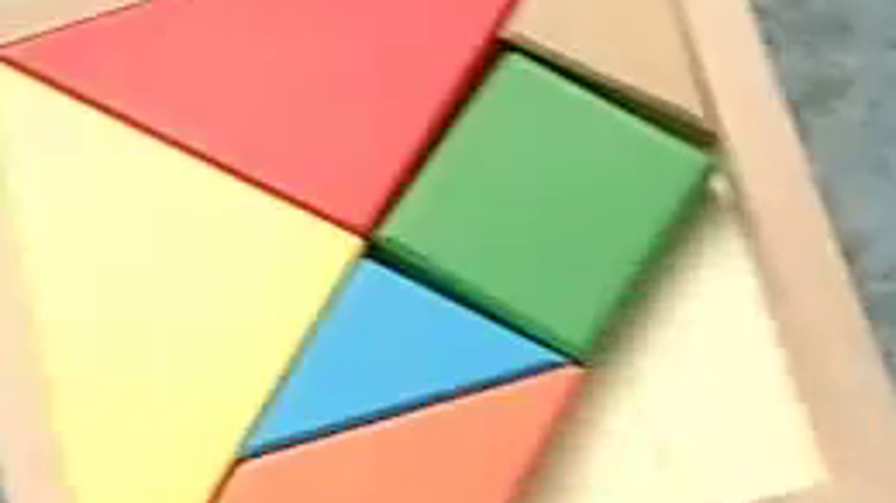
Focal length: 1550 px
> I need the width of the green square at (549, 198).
3.5cm.
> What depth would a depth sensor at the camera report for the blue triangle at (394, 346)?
21.7cm.
